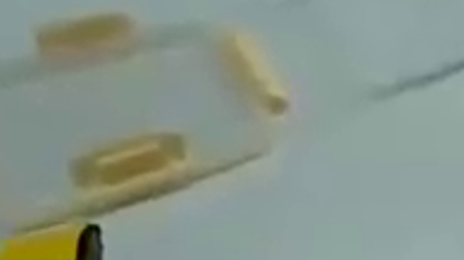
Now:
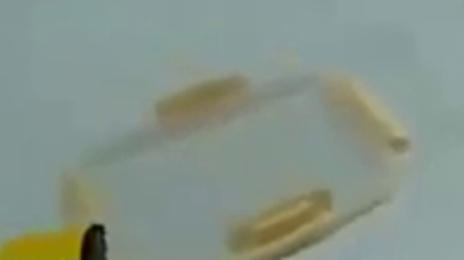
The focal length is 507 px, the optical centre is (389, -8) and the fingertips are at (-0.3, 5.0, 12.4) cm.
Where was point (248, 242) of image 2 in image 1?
[93, 177]
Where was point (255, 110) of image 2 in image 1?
[139, 55]
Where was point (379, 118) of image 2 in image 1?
[259, 75]
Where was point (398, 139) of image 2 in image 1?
[276, 99]
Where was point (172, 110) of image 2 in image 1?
[53, 43]
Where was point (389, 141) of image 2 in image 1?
[266, 100]
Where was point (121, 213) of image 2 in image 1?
out of view
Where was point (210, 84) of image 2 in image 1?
[92, 20]
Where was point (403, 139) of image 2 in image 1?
[281, 99]
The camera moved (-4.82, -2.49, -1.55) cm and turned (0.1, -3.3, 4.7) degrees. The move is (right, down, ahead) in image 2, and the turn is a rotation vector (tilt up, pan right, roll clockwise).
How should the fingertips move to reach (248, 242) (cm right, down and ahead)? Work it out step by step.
In image 1: (93, 177)
Lens distortion: too large to triangulate
Depth ≈ 21.4 cm
Right of the camera ≈ -6.7 cm
Down from the camera ≈ 11.8 cm
From the fingertips = (right, down, depth) - fingertips = (-6.7, 11.8, 21.4) - (-0.3, 5.0, 12.4) = (-6.4, 6.8, 9.0) cm
Between the fingers? no
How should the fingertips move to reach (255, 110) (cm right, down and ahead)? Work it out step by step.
In image 1: (139, 55)
Lens distortion: too large to triangulate
Depth ≈ 30.9 cm
Right of the camera ≈ -8.5 cm
Down from the camera ≈ 7.5 cm
From the fingertips = (right, down, depth) - fingertips = (-8.5, 7.5, 30.9) - (-0.3, 5.0, 12.4) = (-8.2, 2.5, 18.5) cm
Between the fingers? no
